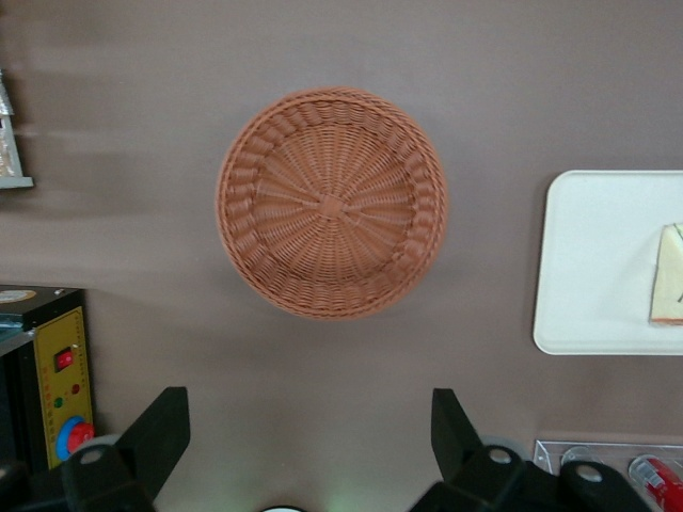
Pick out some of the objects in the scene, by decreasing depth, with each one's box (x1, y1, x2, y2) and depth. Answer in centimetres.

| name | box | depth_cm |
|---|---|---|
| white rectangular tray | [534, 171, 683, 355] | 57.3 |
| round wicker basket | [217, 87, 447, 319] | 56.5 |
| black and yellow machine | [0, 285, 95, 473] | 53.5 |

